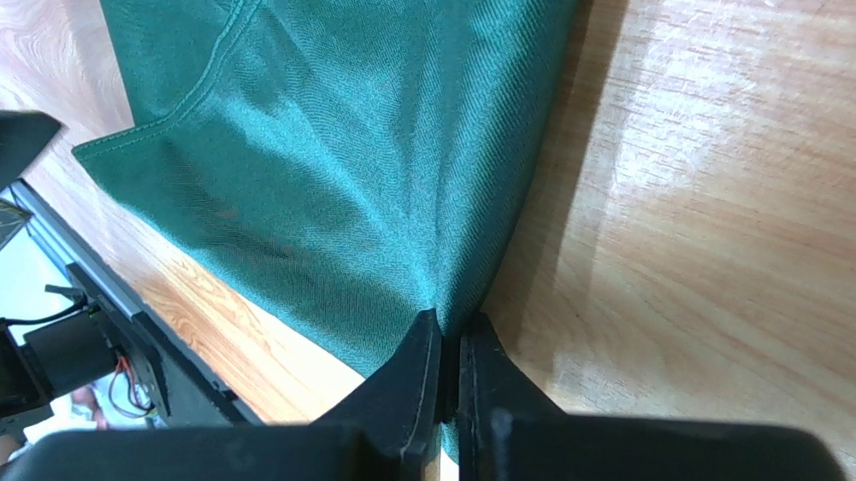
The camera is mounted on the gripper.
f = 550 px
Is the cloth near (341, 74) located at the right of the gripper, in this picture? Write 1 for yes and 0 for no.
0

How far forward until the jaws are level with the cloth near (341, 74), in m?
0.053 meters from the fingertips.

